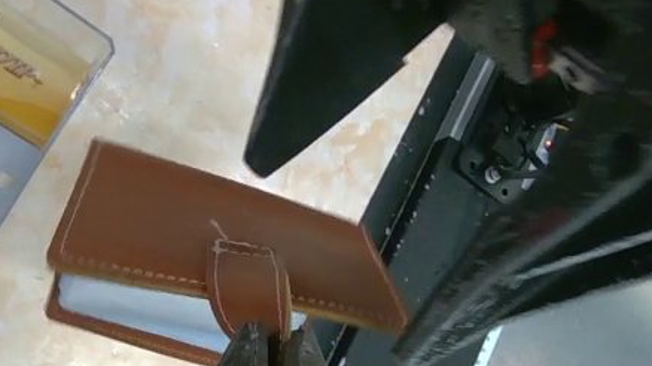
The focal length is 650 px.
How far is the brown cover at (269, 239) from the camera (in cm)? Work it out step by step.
Real span ≈ 10.0 cm
Opposite edges: (68, 204), (380, 259)
Apparent span = √((380 − 68)² + (259 − 204)²) = 317 px
Distance from the camera = focal length × real span / apparent span = 650 × 10.0 / 317 = 20.5 cm
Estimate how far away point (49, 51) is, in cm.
37.6
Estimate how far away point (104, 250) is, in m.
0.169
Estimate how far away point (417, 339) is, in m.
0.159
